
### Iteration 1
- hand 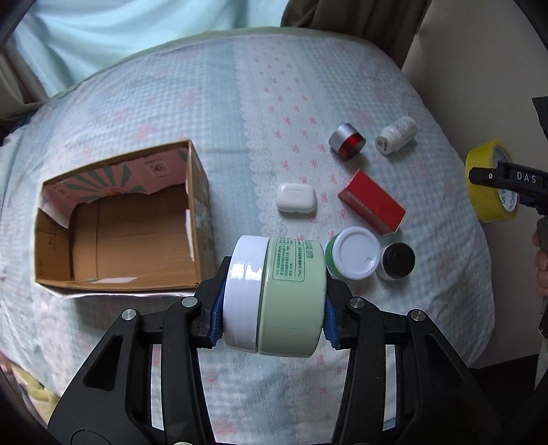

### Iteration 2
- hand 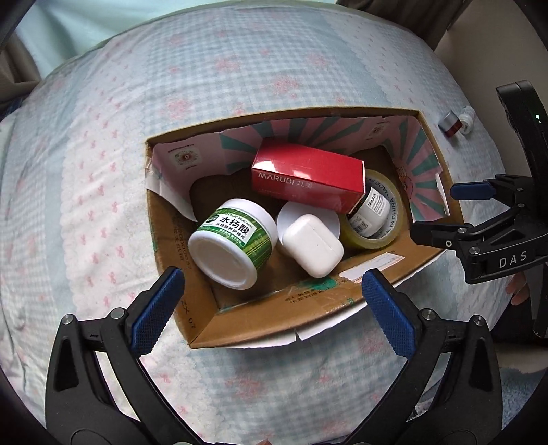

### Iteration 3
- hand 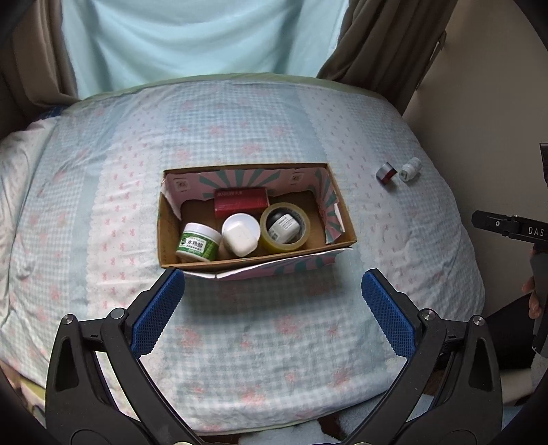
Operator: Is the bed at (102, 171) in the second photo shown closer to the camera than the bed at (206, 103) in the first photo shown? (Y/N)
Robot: Y
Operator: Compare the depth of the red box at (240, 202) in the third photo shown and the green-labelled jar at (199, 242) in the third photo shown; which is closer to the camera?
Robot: the green-labelled jar
